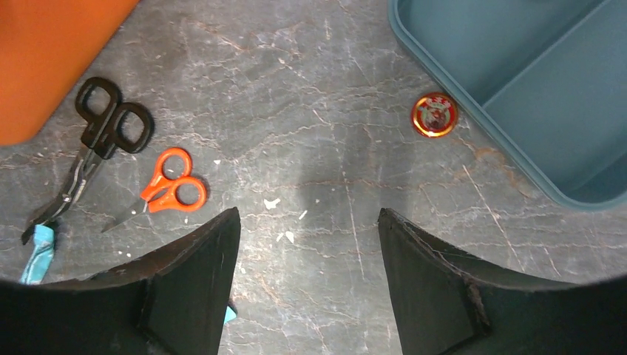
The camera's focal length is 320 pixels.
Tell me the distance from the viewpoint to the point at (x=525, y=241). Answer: roughly 18.8 centimetres
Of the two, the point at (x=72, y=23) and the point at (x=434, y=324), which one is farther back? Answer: the point at (x=72, y=23)
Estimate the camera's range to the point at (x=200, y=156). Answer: roughly 21.8 centimetres
